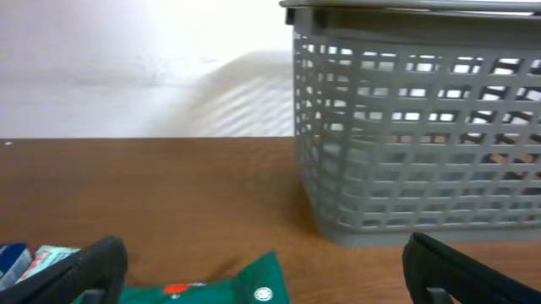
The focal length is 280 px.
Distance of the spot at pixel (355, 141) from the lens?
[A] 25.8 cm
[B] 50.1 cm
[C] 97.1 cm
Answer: A
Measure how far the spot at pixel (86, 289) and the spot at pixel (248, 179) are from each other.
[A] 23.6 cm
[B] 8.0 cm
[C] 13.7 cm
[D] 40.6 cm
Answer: D
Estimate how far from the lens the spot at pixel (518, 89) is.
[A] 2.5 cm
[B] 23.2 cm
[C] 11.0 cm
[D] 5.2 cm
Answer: B
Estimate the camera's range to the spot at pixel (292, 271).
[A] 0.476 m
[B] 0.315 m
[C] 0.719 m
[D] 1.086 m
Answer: B
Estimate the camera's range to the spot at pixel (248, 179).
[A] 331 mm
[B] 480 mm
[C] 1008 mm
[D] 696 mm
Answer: B
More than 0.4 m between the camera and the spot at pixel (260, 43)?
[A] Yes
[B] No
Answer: A
